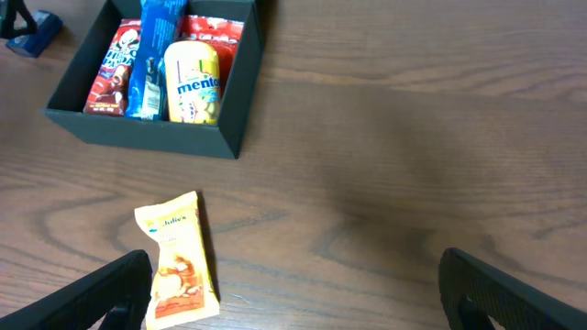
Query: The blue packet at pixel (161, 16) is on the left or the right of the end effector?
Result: left
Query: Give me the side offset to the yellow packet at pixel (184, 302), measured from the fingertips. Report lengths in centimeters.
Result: left by 10.1 centimeters
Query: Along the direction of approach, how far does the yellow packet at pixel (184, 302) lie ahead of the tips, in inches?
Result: about 5.0 inches
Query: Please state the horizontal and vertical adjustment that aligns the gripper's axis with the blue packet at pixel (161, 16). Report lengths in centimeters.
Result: left by 15.1 centimeters, then up by 8.4 centimeters
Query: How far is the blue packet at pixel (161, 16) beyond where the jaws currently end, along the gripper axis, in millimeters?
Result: about 307 millimeters
